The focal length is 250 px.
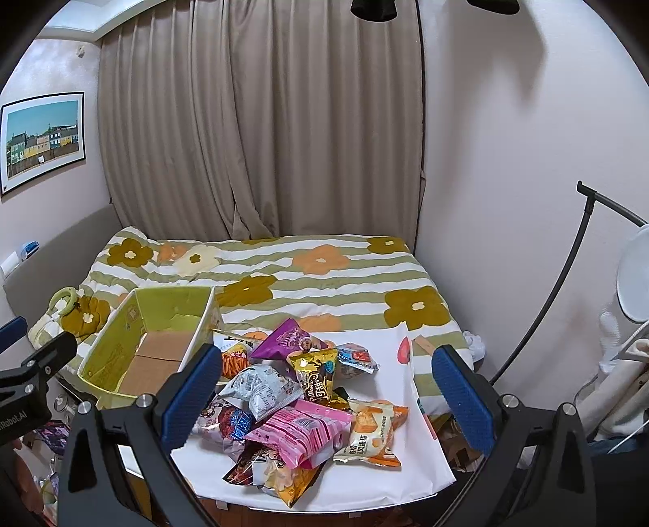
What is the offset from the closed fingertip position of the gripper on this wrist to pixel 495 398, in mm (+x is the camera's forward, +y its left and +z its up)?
(-60, -63, -10)

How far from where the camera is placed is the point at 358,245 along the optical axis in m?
1.388

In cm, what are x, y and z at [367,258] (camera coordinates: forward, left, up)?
(127.0, -21.5, 8.9)

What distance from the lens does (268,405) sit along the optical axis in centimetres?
33.1

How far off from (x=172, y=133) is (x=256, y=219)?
840 mm

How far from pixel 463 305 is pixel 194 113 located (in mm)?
1788

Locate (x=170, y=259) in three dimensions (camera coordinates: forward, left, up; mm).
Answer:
(1264, 912, 100)

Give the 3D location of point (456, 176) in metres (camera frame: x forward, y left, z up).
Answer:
(0.996, -0.623, 0.476)

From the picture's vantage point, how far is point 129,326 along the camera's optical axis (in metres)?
0.471

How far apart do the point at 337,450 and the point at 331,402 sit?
0.086 m

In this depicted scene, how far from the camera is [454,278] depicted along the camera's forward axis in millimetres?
1111

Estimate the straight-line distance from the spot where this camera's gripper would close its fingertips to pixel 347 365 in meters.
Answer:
0.304

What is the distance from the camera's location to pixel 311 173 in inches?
54.73

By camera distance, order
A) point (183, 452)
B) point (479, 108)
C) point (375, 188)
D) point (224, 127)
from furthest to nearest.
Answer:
point (375, 188), point (224, 127), point (479, 108), point (183, 452)

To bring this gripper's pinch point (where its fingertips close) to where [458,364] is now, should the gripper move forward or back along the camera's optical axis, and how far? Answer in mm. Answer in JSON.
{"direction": "back", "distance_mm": 33}

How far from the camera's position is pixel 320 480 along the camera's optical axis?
291 mm

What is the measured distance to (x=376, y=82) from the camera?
3.632 feet

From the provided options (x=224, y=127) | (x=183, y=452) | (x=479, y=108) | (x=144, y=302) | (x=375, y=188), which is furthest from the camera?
(x=375, y=188)

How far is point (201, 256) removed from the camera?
125.8 cm

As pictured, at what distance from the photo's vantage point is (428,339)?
0.770 metres

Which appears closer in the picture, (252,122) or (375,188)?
(252,122)

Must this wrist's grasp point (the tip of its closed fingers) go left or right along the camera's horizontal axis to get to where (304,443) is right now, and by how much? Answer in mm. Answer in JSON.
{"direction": "left", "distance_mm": 28}

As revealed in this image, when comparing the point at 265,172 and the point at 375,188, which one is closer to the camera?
the point at 265,172

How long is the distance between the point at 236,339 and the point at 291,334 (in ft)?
0.384

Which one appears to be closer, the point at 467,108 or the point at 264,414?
the point at 264,414

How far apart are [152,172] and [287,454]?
178.0 cm

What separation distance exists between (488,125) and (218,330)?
112.6 cm
